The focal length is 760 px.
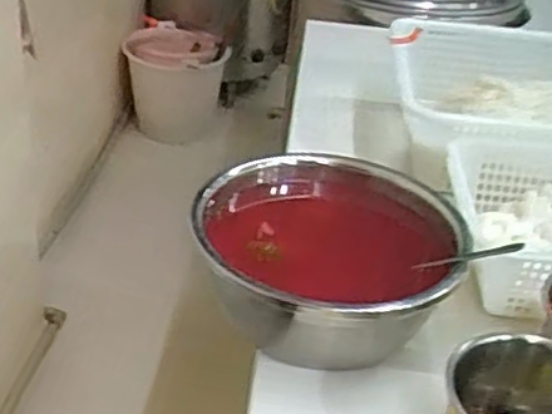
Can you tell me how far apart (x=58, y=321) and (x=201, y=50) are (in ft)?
3.687

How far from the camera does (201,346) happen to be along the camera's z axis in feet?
5.652

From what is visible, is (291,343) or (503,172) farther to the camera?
(503,172)

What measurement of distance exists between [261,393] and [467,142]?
46.8 centimetres

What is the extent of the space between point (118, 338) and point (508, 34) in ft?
3.659

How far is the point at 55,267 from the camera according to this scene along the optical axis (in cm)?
190.0

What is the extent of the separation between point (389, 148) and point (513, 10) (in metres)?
0.634

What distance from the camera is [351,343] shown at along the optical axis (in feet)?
2.277

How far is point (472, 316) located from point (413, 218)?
0.399 ft

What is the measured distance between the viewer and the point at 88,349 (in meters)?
1.830

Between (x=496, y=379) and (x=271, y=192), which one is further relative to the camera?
(x=271, y=192)

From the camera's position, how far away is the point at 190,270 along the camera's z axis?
1.913 metres

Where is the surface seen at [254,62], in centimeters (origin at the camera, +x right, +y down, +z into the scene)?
(-8.5, -56.0, 292.0)

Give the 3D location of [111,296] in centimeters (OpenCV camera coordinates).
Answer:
(-41.5, 22.6, 188.4)

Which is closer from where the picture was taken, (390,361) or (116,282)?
(390,361)

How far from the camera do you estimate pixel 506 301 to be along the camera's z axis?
2.621 ft

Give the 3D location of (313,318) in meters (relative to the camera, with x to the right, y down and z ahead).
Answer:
(0.032, 0.096, 0.658)

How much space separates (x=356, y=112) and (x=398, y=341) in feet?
2.451

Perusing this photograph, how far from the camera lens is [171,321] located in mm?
1833

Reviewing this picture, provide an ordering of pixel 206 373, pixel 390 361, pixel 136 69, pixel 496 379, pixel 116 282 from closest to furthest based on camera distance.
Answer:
pixel 496 379, pixel 390 361, pixel 206 373, pixel 116 282, pixel 136 69

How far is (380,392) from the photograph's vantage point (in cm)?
72.0

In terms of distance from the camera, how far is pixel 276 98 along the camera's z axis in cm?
296.4

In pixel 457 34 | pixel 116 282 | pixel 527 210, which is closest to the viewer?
pixel 527 210
